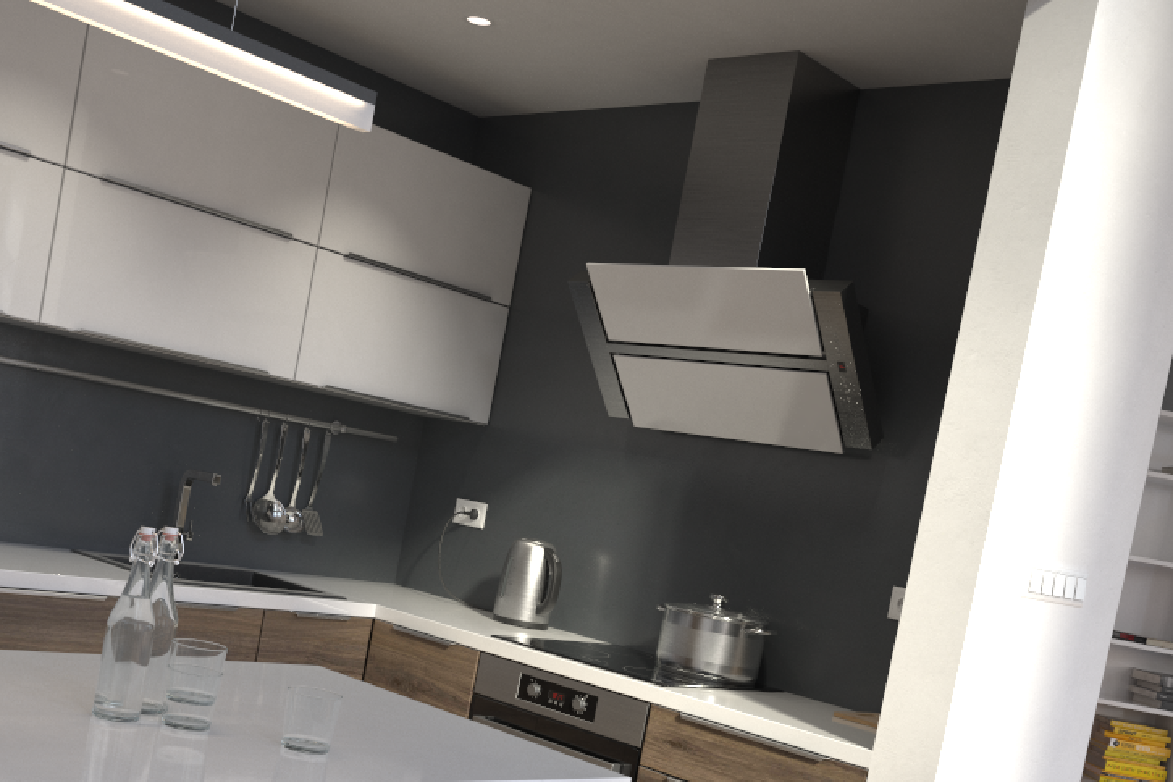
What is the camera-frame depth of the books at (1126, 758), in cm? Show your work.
Edge pixels: (1086, 754), (1165, 761)
Actual size across the view ≈ 33.9 cm
Size in pixels = √((1165 − 1086)² + (761 − 754)²) = 79 px
Focal length ≈ 1430 px
Depth = focal length × actual size ÷ size in pixels = 1430 × 33.9 ÷ 79 = 613.6 cm
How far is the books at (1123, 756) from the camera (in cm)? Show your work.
Edge pixels: (1088, 750), (1165, 760)
Actual size across the view ≈ 33.0 cm
Size in pixels = √((1165 − 1088)² + (760 − 750)²) = 78 px
Depth = focal length × actual size ÷ size in pixels = 1430 × 33.0 ÷ 78 = 605.0 cm
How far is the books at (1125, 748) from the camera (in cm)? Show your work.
Edge pixels: (1090, 741), (1170, 755)
Actual size across the view ≈ 34.2 cm
Size in pixels = √((1170 − 1090)² + (755 − 741)²) = 81 px
Depth = focal length × actual size ÷ size in pixels = 1430 × 34.2 ÷ 81 = 603.8 cm
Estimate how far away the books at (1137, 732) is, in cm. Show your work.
Edge pixels: (1094, 724), (1169, 735)
Actual size across the view ≈ 32.4 cm
Size in pixels = √((1169 − 1094)² + (735 − 724)²) = 76 px
Depth = focal length × actual size ÷ size in pixels = 1430 × 32.4 ÷ 76 = 609.6 cm
